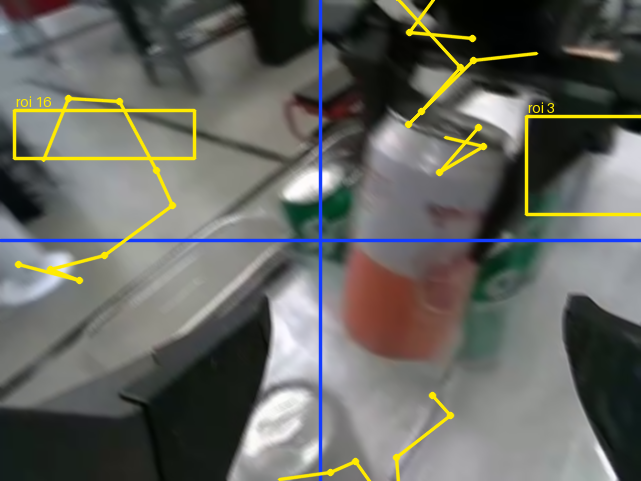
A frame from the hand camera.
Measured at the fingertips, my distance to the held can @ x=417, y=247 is 0.083 m.
